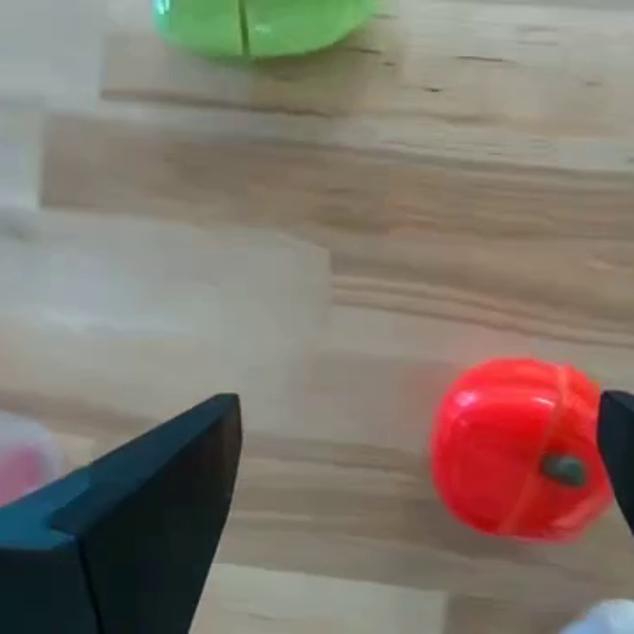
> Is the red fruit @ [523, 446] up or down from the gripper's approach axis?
down
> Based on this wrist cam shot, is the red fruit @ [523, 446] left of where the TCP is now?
nope
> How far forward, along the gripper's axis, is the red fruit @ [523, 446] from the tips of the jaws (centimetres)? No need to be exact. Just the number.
4
